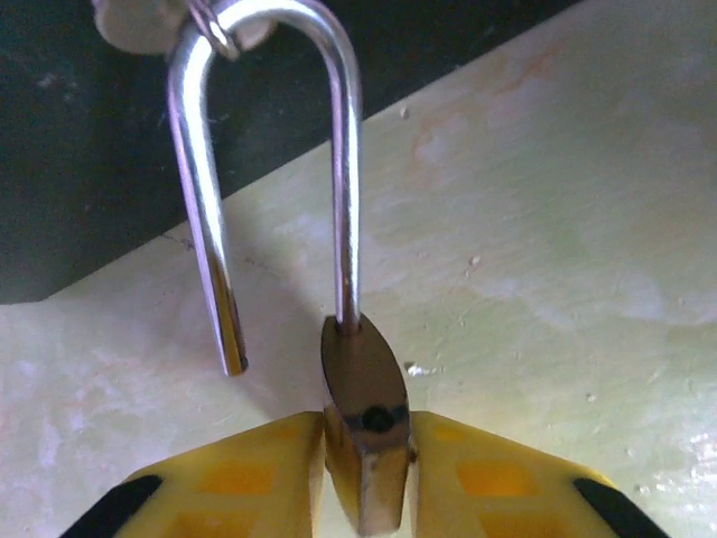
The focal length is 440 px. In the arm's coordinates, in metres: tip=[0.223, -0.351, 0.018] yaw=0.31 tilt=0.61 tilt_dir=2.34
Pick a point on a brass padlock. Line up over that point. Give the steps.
Brass padlock: at (364, 409)
Spot straight below the gripper: (363, 406)
Gap right in the image ~ 0.009 m
Gap up in the image ~ 0.008 m
Image right, in the arm's axes = (cos(yaw), sin(yaw)) = (cos(0.31), sin(0.31)) = (0.952, 0.305)
Image up, in the arm's axes = (-sin(yaw), cos(yaw)) = (-0.305, 0.952)
Move = gap right * image right + gap up * image up = 0.009 * (0.952, 0.305) + 0.008 * (-0.305, 0.952) = (0.006, 0.010) m
Goal = tip + move = (0.223, -0.351) + (0.006, 0.010) = (0.229, -0.341) m
Length of the move = sqrt(0.006**2 + 0.010**2) = 0.012 m
Lined up already (within 0.02 m)? 0.012 < 0.02, so yes
